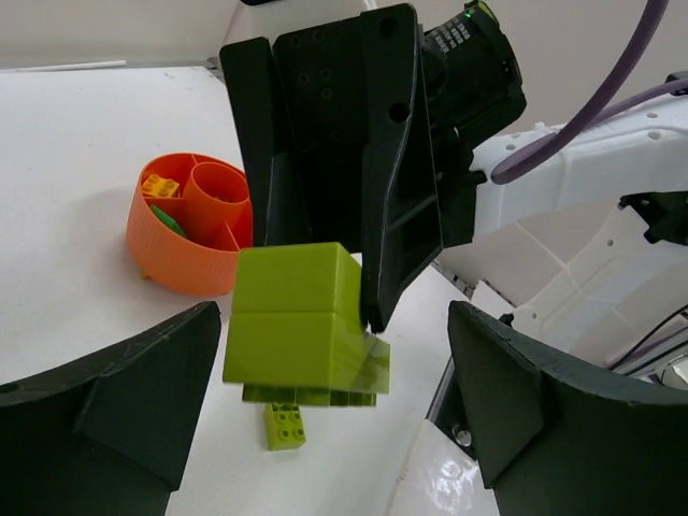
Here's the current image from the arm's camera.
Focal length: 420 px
- If I drag the yellow lego @ 156,187 straight away from the green brick @ 285,432, which way does it move in the image, right or left?
- left
- If the picture were mirrored horizontally, on which side of the yellow lego @ 156,187 would the green brick @ 285,432 show up, right or left?
- left
- If this photo were mirrored side-to-side, on which side of centre would the orange dish @ 211,204 be: right or left?
- right
- A person stands in front of the camera, facing it. Which of their hands, right or left, is farther from the orange dish @ 211,204?
- left
- If fog creeps into the image from the top edge, which of the yellow lego @ 156,187 or the green brick @ 285,432 is swallowed first?
- the yellow lego
